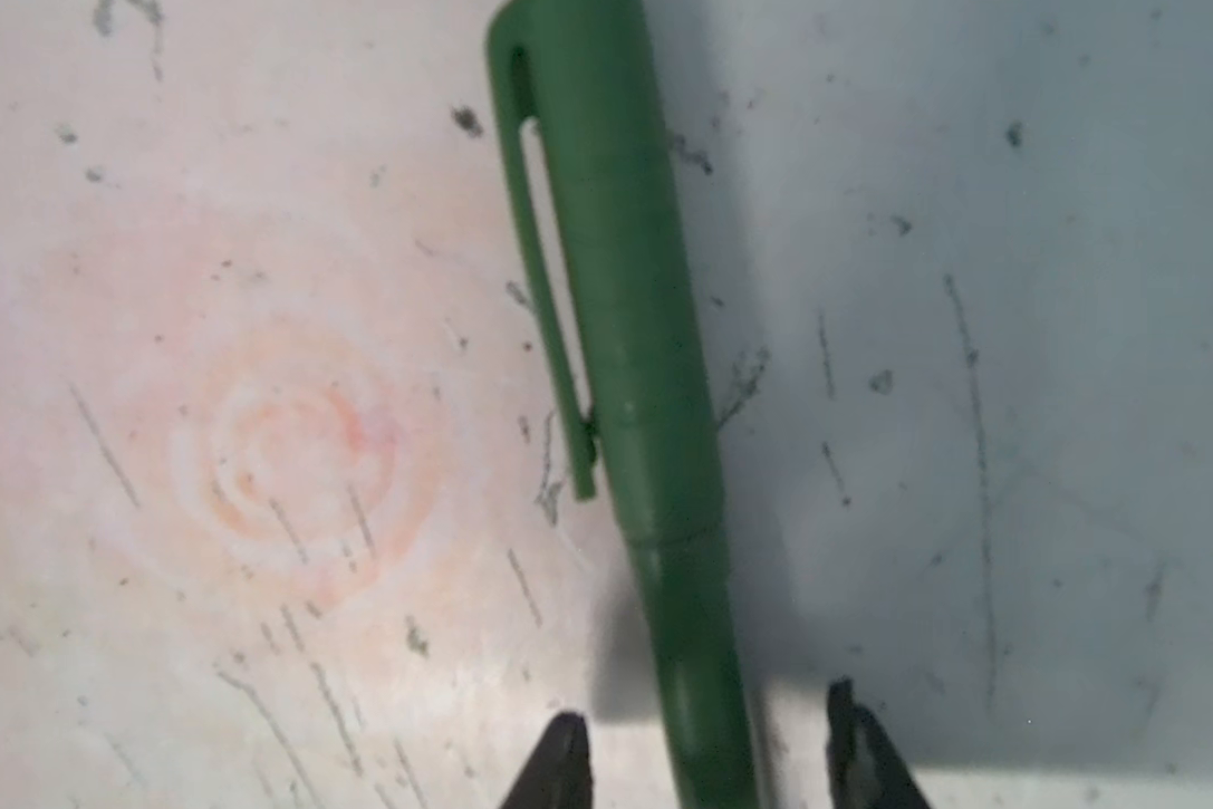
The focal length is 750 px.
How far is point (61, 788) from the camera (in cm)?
12.0
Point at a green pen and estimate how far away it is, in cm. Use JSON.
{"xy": [567, 30], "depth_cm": 7.8}
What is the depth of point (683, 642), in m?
0.09
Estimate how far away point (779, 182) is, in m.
0.09
